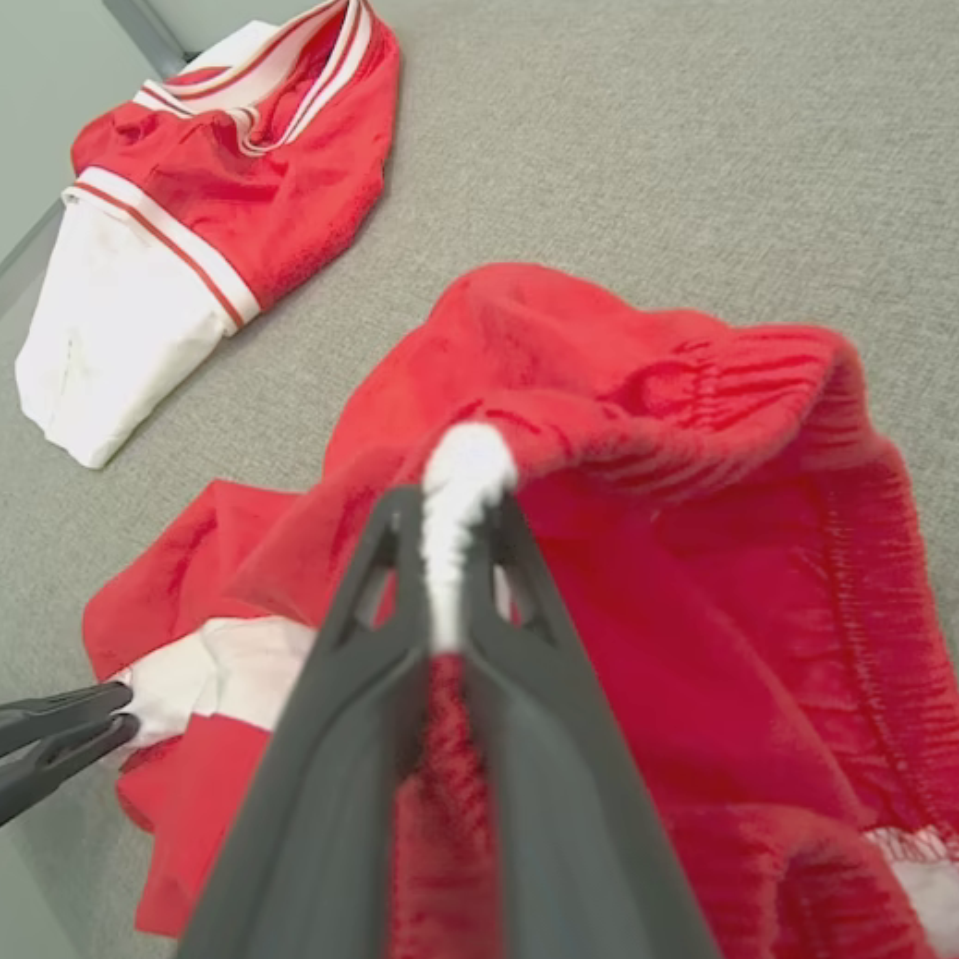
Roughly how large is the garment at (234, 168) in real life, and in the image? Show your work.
Real size ~ 22.7 cm
Edges: (15, 366), (389, 30)
Size in pixels = sqrt((389 - 15)**2 + (366 - 30)**2) = 503 px
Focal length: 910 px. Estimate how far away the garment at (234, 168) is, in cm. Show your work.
Depth = focal length * real size / size in pixels = 910 * 22.7 / 503 = 41.1 cm
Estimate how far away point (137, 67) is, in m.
1.177
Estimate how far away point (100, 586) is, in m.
0.327
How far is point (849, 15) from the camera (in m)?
0.293
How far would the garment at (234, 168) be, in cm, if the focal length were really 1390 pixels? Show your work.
Depth = focal length * real size / size in pixels = 1390 * 22.7 / 503 = 62.7 cm
